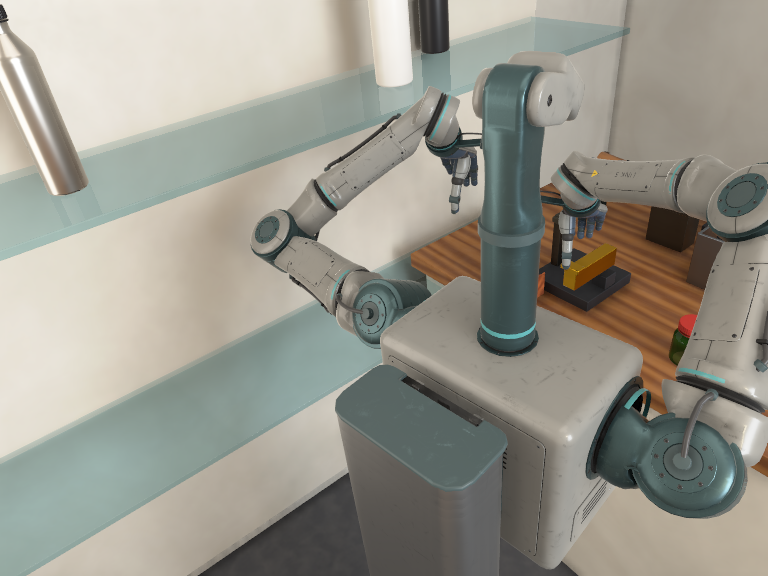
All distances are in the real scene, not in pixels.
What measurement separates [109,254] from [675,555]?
133.9 centimetres

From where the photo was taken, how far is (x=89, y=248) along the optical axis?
1126 millimetres

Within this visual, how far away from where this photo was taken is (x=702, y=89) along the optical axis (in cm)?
266.9

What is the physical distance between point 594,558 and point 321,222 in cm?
115.7

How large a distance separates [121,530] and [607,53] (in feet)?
9.311

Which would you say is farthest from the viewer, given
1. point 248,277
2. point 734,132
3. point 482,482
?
point 734,132

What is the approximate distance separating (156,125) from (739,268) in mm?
989

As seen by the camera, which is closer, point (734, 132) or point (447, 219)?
point (447, 219)

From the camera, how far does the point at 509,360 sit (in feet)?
2.079

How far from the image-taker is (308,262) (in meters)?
0.935

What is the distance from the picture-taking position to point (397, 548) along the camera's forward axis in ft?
2.159

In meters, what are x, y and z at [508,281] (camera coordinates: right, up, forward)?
(0.125, 0.007, 0.587)

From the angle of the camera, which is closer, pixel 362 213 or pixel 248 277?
pixel 248 277

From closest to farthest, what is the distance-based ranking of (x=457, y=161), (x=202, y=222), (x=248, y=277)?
(x=457, y=161) < (x=202, y=222) < (x=248, y=277)

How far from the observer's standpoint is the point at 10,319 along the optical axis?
1.090 metres

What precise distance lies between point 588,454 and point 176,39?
980mm

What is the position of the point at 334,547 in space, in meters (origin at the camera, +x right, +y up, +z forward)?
(-0.148, -0.778, 1.748)

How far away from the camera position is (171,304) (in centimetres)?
128.3

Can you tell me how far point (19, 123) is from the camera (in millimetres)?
820

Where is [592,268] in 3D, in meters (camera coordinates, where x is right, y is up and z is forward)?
(0.438, 0.041, 1.225)

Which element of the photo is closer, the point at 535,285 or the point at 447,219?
the point at 535,285

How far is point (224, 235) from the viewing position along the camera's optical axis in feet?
4.244

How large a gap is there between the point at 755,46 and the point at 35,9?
264.3 centimetres
